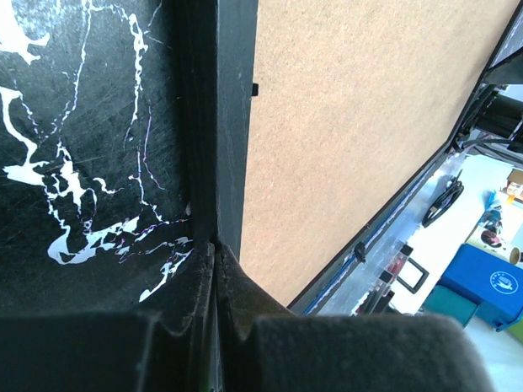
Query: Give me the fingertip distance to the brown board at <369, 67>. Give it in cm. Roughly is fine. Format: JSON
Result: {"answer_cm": 12}
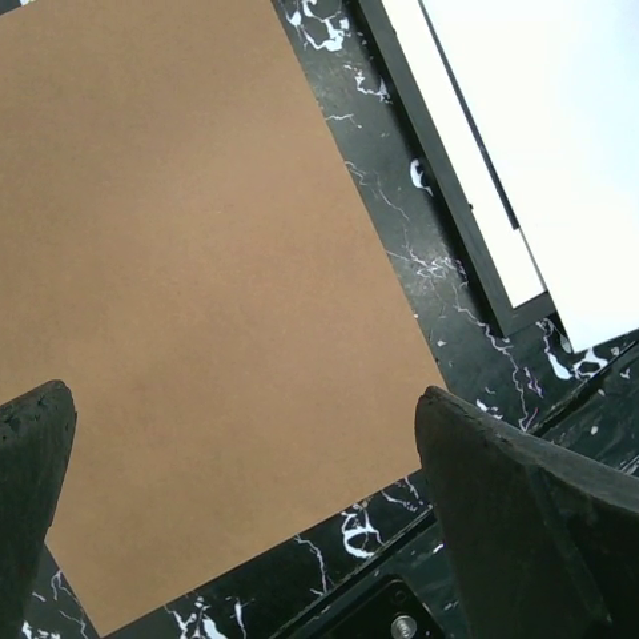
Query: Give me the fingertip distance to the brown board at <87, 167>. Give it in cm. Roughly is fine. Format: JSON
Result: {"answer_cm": 28}
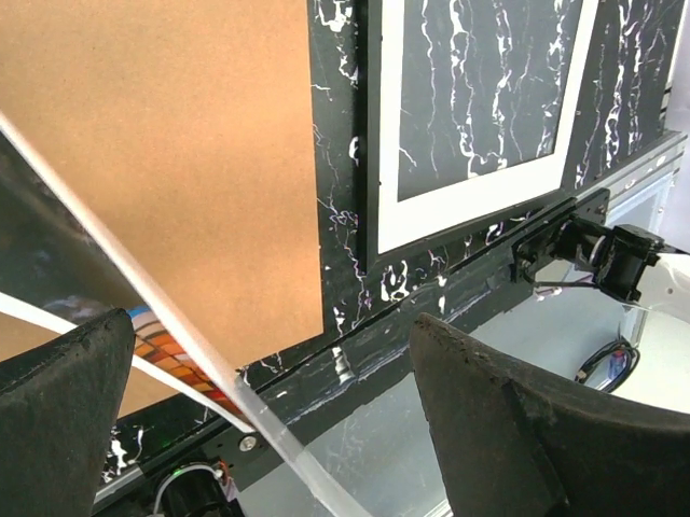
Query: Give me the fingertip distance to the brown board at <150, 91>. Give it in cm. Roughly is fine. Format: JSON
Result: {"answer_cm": 24}
